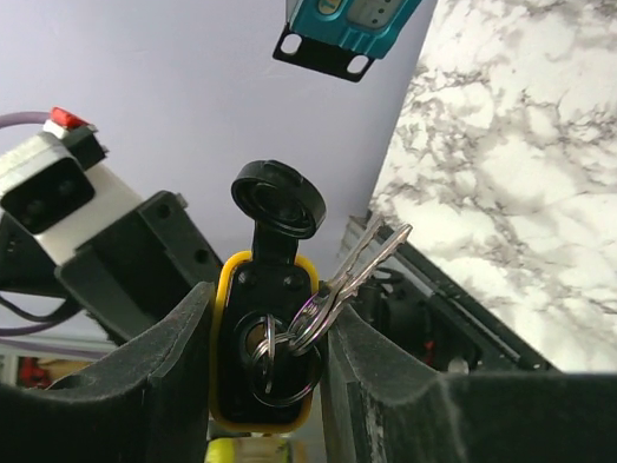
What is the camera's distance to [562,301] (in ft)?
1.341

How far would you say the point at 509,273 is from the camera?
0.469 m

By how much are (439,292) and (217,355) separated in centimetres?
48.2

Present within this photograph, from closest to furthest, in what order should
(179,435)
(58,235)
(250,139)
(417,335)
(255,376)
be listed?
(179,435)
(255,376)
(58,235)
(417,335)
(250,139)

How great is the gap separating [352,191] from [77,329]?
0.512 metres

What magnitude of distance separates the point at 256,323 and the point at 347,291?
1.01 inches

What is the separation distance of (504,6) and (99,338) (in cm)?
74.9

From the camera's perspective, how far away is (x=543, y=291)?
1.405ft

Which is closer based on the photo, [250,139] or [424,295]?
[424,295]

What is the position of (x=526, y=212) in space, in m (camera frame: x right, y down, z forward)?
(0.213, -0.018, 0.461)

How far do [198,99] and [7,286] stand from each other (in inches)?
18.04

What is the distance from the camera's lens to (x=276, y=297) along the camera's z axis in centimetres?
12.8

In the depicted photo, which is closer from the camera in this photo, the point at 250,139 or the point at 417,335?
the point at 417,335

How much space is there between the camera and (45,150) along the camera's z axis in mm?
220

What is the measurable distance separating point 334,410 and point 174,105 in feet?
2.131

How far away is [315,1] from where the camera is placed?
0.172 metres

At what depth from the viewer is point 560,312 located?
16.06 inches

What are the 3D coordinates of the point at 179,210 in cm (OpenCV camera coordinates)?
(-7.0, -1.2, 24.9)

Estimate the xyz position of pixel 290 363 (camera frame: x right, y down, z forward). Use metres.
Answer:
(-0.005, 0.034, 0.119)

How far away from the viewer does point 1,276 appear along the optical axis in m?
0.286

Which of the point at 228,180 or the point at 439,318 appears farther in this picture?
the point at 228,180

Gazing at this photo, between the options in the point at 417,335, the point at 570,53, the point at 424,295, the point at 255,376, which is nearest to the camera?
the point at 255,376

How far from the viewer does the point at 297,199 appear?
120 mm
